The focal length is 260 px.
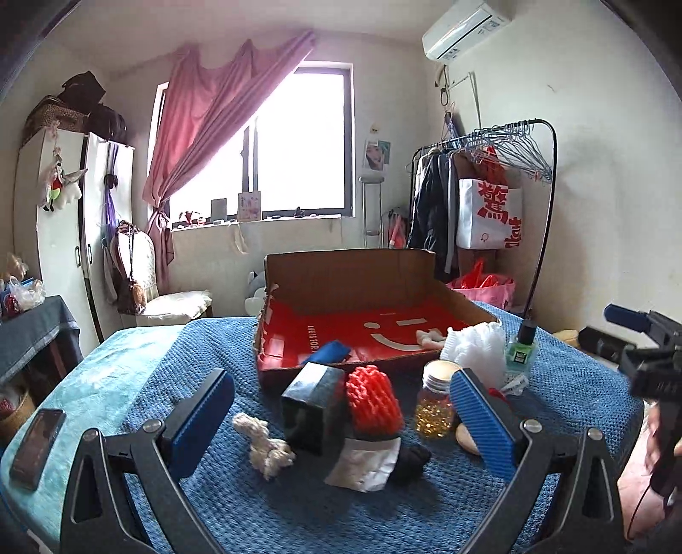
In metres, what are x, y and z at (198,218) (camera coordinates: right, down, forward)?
(-1.151, -0.617, 1.809)

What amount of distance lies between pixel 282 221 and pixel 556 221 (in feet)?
5.780

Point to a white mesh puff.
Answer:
[475, 345]

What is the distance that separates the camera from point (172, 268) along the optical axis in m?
1.792

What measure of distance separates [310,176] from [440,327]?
181.6cm

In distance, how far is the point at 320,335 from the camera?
47.1 centimetres

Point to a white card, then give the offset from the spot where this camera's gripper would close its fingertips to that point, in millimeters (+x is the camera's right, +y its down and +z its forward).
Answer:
[367, 463], offset (22, 113, 66)

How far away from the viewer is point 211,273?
1.858 metres

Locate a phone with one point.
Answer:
(36, 448)

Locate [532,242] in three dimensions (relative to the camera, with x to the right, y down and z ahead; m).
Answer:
(0.912, -0.255, 0.996)

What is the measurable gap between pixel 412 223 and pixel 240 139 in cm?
154.8

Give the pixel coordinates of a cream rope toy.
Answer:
(264,443)

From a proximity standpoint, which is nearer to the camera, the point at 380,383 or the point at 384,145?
the point at 380,383

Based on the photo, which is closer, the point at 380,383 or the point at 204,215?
the point at 380,383

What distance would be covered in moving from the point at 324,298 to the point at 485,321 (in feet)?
1.076

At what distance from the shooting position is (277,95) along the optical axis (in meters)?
1.642

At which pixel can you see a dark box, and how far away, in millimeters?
(313, 405), 207 millimeters

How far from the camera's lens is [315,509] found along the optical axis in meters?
0.160

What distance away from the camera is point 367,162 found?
1.845m

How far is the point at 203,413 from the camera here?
77mm

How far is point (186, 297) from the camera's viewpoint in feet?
5.342

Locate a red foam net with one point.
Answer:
(373,403)

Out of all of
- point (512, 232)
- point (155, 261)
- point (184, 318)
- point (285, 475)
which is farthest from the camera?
point (155, 261)
